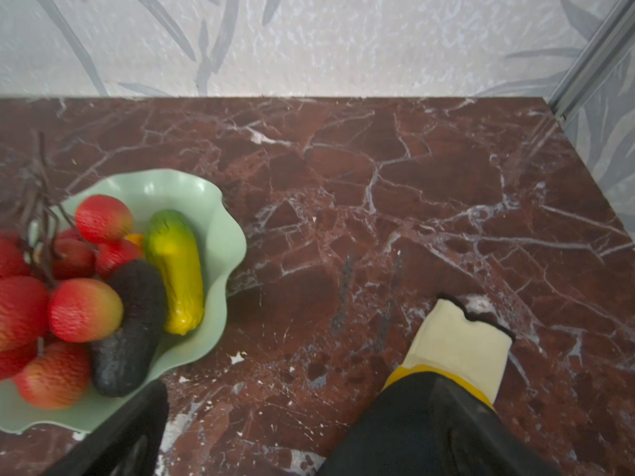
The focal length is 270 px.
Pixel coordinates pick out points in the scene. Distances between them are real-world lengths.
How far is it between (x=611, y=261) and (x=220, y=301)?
1.288ft

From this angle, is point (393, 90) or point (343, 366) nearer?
point (343, 366)

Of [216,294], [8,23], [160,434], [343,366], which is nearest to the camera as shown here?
[160,434]

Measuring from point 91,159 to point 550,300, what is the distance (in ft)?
1.97

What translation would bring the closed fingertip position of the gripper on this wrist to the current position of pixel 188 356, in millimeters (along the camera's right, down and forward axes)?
(-87, 31, 97)

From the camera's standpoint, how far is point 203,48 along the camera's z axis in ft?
1.42

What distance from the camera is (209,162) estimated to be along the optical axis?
1.236 ft

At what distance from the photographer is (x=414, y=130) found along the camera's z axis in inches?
16.12

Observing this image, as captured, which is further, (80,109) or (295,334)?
(80,109)

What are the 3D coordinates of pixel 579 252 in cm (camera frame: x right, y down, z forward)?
(27.5, 1.4, 30.7)

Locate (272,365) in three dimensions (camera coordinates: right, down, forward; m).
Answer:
(-0.042, 0.109, 0.242)

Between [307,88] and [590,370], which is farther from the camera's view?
[307,88]

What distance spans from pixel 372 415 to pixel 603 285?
0.27 meters

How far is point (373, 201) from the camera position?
0.34 m

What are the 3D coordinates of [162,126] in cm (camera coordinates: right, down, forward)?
(-25.4, -17.0, 41.8)

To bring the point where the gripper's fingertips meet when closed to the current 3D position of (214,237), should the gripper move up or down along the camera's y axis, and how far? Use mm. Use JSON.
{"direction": "up", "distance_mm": 51}

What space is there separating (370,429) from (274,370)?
0.298 feet

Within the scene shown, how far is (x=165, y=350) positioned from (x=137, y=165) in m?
0.28

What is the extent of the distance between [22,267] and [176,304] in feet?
0.33

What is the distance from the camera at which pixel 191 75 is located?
18.29 inches

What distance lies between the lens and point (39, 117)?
434 millimetres

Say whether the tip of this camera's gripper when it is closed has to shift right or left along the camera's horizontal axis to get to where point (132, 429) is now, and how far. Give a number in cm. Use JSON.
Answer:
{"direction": "left", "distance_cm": 4.3}

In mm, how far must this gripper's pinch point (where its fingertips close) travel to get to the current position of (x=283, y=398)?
158

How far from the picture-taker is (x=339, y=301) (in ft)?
0.90

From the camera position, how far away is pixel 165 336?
0.769 ft

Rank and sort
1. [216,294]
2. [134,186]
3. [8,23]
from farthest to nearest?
[8,23], [134,186], [216,294]

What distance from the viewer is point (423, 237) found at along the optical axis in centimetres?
31.5
